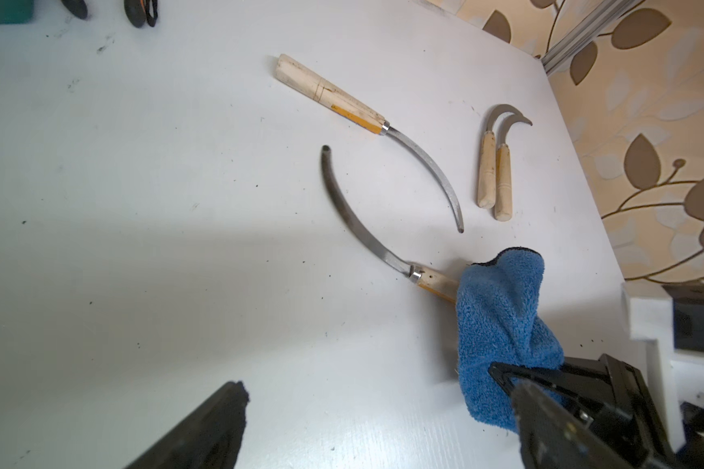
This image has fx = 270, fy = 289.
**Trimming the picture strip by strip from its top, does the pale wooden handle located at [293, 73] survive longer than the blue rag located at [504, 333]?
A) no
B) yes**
A)

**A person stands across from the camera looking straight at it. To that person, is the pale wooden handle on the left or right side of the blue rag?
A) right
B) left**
A)

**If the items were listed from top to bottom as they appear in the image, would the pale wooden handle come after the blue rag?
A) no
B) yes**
A)

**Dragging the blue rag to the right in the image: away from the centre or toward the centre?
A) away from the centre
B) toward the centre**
A)

